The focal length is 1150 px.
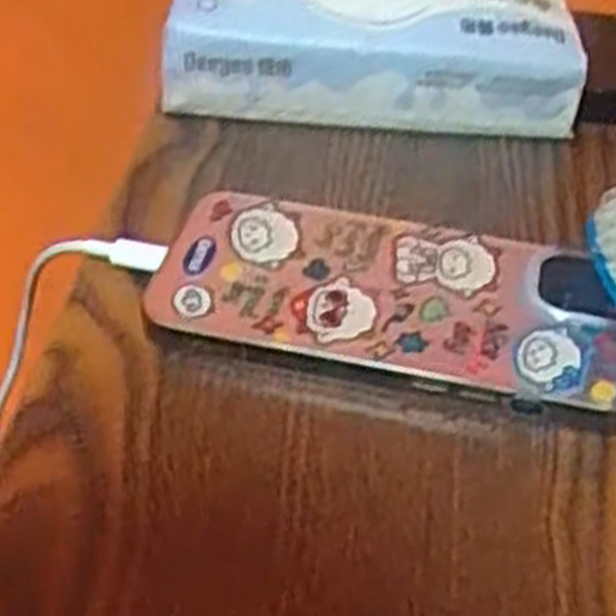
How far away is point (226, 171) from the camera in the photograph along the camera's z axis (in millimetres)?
397

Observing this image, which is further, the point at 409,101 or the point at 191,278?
the point at 409,101

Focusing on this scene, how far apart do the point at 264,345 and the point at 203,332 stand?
0.02 meters

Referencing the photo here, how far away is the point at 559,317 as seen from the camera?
0.33 meters

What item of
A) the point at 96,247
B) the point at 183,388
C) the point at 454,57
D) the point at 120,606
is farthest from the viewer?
the point at 454,57

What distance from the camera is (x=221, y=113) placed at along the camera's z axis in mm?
411

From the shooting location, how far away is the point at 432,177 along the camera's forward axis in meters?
0.40

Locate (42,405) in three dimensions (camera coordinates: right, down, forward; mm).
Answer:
(-72, 26, 309)

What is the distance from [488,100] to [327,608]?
207mm

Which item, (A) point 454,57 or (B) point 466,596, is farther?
(A) point 454,57

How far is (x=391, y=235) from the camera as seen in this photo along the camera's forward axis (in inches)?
14.03

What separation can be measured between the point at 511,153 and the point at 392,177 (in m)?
0.04

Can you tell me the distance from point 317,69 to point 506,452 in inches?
6.43

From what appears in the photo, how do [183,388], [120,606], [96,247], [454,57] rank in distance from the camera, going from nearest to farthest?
[120,606] → [183,388] → [96,247] → [454,57]

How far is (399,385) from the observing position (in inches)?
12.42

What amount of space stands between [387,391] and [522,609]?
0.07 metres

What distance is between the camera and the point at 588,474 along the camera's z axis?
0.986 feet

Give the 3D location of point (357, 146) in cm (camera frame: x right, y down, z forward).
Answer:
(1.7, -5.7, 41.2)

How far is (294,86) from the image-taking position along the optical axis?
40.4 centimetres

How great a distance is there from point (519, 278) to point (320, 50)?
11.5 cm

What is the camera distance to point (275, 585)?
0.883ft

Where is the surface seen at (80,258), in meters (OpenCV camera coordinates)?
(-0.070, -0.015, 0.353)

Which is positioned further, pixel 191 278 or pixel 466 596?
pixel 191 278
